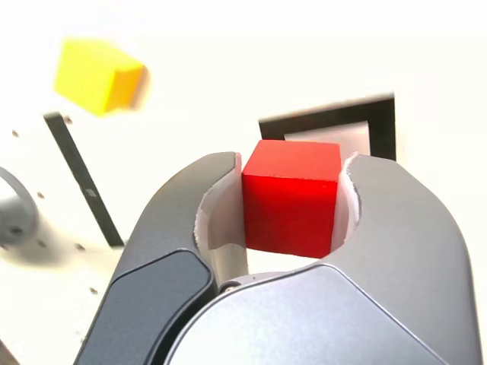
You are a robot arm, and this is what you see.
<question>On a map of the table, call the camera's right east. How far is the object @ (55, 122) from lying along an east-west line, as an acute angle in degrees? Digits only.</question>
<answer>76</answer>
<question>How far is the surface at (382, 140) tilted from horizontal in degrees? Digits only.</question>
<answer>0</answer>
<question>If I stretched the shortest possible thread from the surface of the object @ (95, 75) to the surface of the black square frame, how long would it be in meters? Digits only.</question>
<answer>0.10</answer>
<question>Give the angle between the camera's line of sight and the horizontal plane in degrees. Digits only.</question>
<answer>62</answer>
